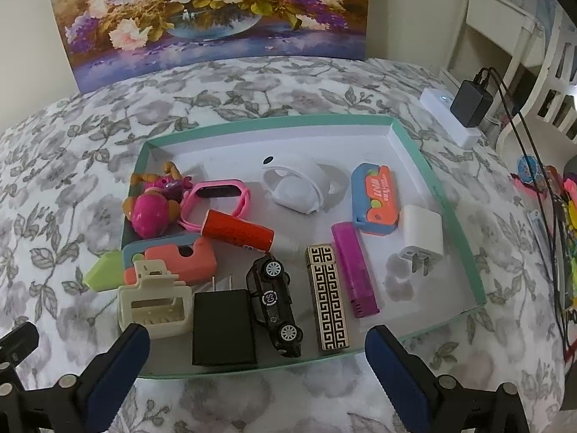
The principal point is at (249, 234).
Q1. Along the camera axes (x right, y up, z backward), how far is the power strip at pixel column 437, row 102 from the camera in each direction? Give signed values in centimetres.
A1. [28.6, 23.0, -28.6]

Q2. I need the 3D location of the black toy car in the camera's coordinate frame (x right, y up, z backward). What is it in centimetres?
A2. [0.9, -2.1, -17.3]

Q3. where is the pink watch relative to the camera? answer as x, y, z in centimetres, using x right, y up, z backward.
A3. [-3.4, 5.4, -22.7]

